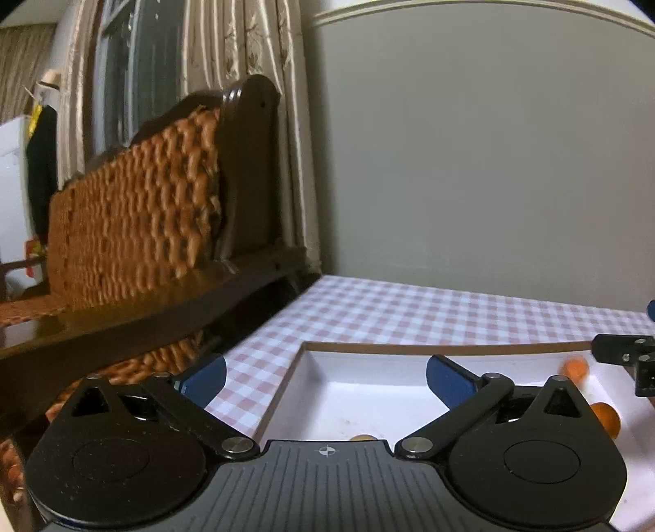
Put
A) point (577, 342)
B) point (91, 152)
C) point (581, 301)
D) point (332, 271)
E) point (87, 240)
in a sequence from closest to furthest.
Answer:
point (577, 342)
point (581, 301)
point (332, 271)
point (87, 240)
point (91, 152)

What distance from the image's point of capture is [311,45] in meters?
0.50

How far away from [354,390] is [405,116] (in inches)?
18.04

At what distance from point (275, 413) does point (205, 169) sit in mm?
430

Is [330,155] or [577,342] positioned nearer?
[577,342]

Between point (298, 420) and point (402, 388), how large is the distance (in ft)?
0.33

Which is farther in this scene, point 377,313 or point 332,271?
point 332,271

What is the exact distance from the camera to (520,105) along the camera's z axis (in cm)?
36.9

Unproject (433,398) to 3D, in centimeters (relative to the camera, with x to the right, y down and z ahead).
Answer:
(9.7, 10.7, 25.3)

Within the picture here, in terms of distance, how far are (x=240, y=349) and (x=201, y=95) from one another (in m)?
0.53

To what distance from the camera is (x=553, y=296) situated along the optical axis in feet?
1.45

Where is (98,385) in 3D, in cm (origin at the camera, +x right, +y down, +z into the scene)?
(-7.3, 3.4, 7.3)

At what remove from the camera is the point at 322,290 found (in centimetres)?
53.3

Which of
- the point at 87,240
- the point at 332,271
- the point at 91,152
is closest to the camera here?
the point at 332,271

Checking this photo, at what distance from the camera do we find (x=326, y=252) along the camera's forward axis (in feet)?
2.12

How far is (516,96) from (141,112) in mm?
1365

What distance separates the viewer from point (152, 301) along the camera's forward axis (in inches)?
12.91

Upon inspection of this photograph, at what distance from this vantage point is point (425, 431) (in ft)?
0.21

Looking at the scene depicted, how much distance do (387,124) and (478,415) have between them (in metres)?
0.54

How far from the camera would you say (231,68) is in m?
0.50

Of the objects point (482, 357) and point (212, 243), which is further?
point (212, 243)

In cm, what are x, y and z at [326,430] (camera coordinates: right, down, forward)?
(-0.1, 12.3, 23.1)

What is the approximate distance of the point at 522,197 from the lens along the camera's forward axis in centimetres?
42.4
